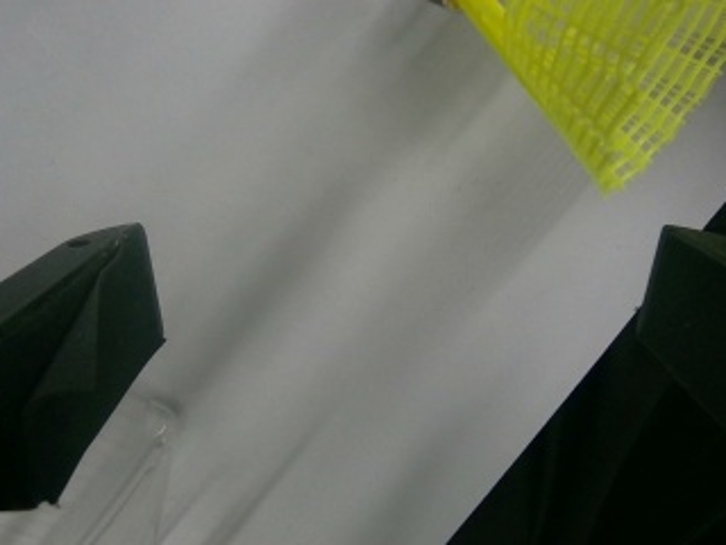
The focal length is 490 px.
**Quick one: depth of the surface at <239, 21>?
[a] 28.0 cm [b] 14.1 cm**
b

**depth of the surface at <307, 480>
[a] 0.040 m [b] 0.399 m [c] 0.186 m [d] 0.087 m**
c

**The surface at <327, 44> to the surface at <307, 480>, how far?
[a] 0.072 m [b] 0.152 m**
b

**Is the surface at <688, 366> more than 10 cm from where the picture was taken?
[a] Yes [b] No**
b

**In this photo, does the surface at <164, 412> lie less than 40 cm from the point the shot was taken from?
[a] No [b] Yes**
b

